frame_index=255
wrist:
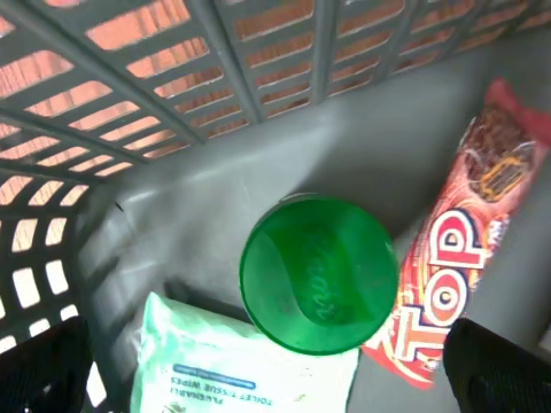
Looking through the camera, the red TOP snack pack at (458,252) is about 21.3 cm away.
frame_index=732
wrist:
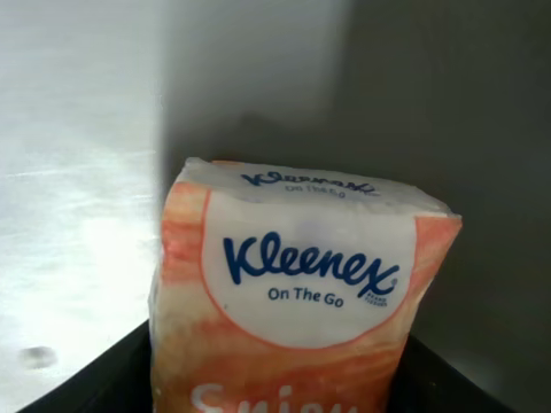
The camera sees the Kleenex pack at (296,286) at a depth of 6.3 cm.
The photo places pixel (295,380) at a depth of 6.6 cm.
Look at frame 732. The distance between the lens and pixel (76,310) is 9.3 cm.
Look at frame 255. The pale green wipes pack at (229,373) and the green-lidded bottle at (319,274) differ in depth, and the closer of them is the green-lidded bottle.
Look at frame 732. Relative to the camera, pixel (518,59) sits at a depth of 8.2 cm.
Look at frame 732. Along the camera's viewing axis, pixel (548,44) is 8.2 cm out.
